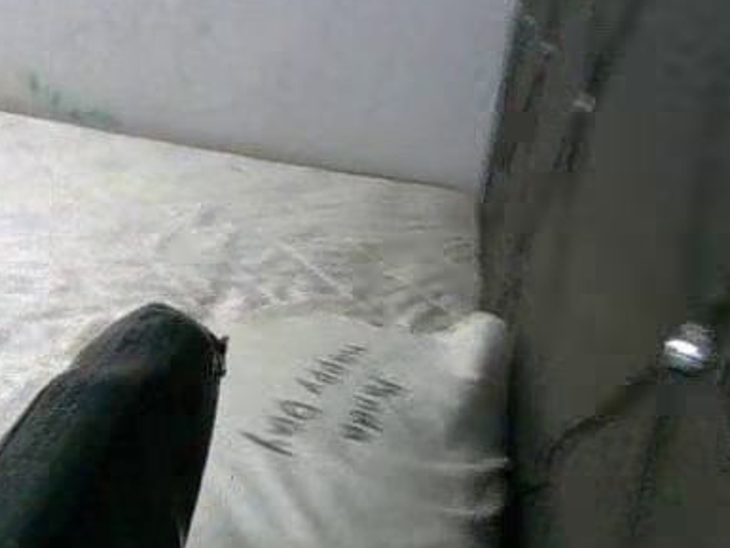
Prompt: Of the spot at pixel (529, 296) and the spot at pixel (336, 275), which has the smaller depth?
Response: The spot at pixel (529, 296).

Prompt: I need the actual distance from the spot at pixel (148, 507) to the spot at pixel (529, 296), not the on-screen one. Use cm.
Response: 55.7cm.

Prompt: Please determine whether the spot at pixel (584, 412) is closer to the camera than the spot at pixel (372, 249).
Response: Yes.

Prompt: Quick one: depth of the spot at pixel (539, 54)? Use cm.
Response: 84.4cm.

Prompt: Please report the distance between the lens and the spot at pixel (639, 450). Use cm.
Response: 29.0cm.

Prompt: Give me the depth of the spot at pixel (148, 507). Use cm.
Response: 7.6cm.

